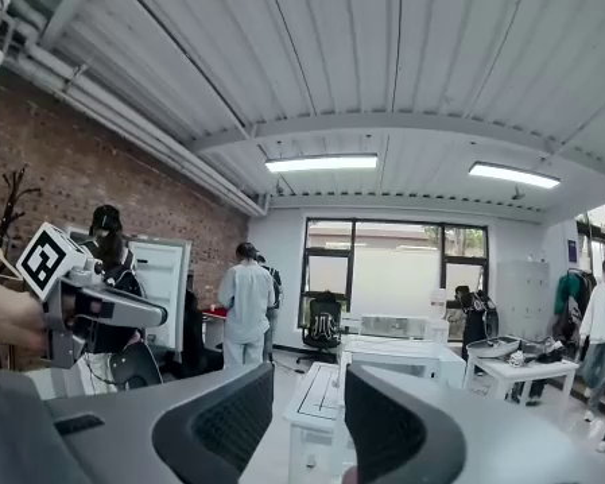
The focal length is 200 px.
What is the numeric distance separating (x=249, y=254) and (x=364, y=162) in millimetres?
1457

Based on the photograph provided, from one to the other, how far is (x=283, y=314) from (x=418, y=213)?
3157 millimetres

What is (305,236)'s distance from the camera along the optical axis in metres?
3.99

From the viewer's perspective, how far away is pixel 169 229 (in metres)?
2.31

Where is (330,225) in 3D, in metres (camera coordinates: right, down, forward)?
(0.558, -0.325, 4.006)

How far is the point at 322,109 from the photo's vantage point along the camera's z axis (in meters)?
1.85

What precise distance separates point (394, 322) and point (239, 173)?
148.02 inches

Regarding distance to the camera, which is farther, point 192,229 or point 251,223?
point 251,223

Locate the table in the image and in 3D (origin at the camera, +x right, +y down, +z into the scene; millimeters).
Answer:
(318, 392), at (69, 681, 769)

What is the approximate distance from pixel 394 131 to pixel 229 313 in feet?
7.18

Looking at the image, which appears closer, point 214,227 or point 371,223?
point 214,227

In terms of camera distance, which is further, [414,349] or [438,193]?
[438,193]

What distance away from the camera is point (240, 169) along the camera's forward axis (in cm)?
306.6

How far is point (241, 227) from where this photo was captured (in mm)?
3914

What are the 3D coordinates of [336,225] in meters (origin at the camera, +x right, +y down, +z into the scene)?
(0.662, -0.325, 3.979)

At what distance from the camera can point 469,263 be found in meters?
3.15

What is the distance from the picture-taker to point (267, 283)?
1684 mm

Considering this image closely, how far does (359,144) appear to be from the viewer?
2277mm
